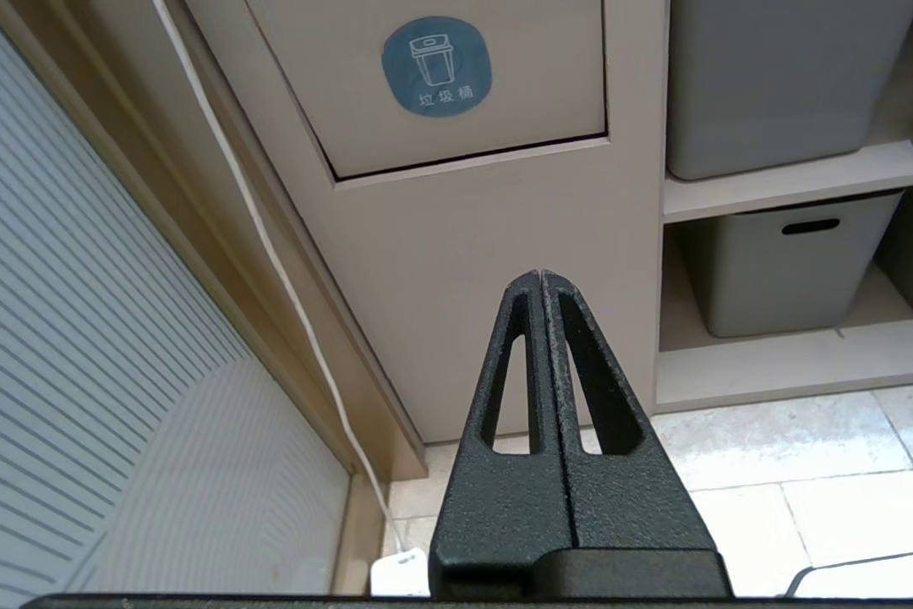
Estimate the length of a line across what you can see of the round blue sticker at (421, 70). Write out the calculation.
Real size ≈ 10.3 cm
Edges: (386, 79), (487, 54)
Size in the image = √((487 - 386)² + (79 - 54)²) = 104 px
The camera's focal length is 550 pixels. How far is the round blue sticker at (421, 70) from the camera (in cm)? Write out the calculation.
Distance from the camera = focal length · real size / size in the image = 550 · 10.3 / 104 = 54.5 cm
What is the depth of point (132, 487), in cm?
49.0
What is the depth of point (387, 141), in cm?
59.6
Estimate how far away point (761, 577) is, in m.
0.792
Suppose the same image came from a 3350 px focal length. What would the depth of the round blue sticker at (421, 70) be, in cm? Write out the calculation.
Distance from the camera = focal length · real size / size in the image = 3350 · 10.3 / 104 = 331.8 cm
